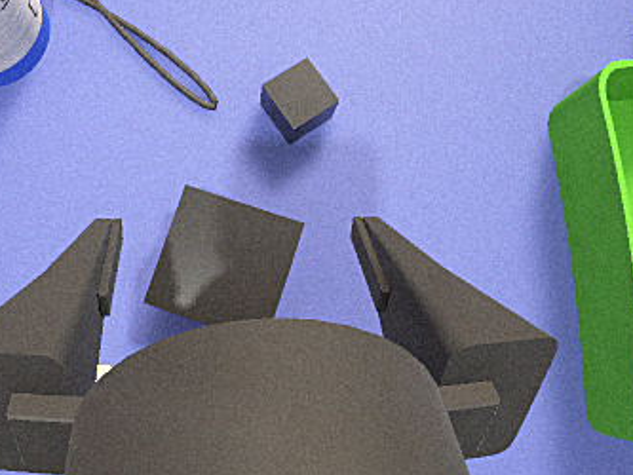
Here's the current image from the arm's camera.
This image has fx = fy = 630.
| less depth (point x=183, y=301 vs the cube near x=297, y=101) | point x=183, y=301 |
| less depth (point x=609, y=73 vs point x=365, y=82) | point x=609, y=73 |
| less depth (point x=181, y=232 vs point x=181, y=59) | point x=181, y=232 |
